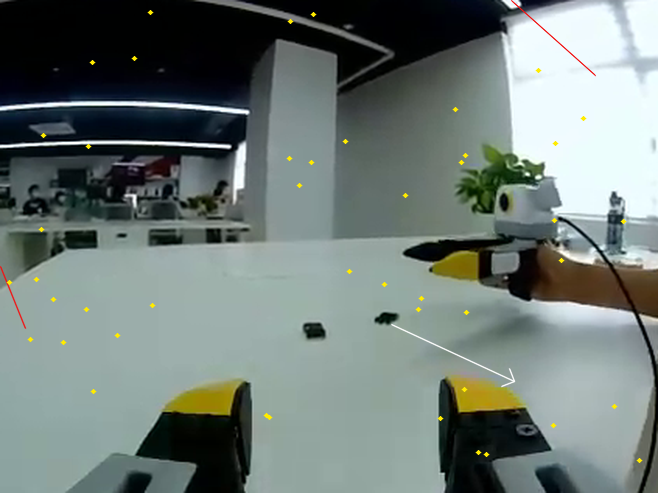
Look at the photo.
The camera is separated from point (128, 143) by 4.7 meters.
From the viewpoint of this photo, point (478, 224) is 2.6 meters away.
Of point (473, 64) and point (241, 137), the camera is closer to point (473, 64).
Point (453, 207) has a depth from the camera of 2.8 meters.
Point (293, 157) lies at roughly 3.0 meters from the camera.
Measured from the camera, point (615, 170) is 1.6 meters away.
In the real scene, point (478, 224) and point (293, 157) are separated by 1.8 meters, point to point.
